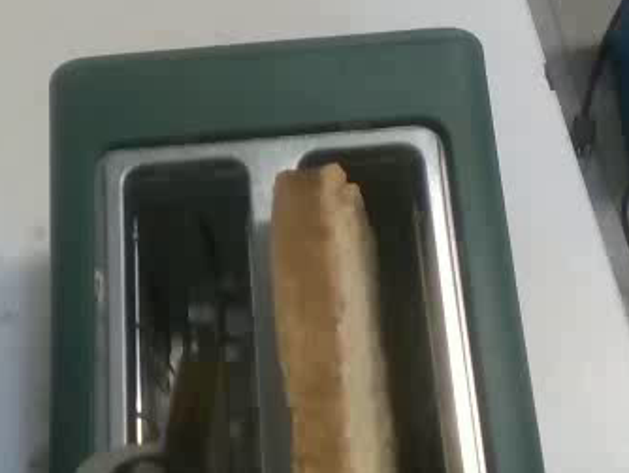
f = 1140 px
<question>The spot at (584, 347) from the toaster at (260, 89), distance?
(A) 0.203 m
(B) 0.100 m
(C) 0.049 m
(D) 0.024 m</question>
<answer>A</answer>
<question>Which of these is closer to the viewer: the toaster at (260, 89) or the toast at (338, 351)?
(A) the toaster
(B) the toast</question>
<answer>B</answer>
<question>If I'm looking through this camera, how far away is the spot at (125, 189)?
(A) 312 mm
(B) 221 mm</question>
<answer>A</answer>
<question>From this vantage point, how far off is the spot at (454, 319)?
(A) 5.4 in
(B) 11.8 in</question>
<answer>B</answer>
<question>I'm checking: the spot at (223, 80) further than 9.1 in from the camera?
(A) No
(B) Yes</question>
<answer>B</answer>
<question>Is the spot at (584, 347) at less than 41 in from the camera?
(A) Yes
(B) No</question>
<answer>A</answer>
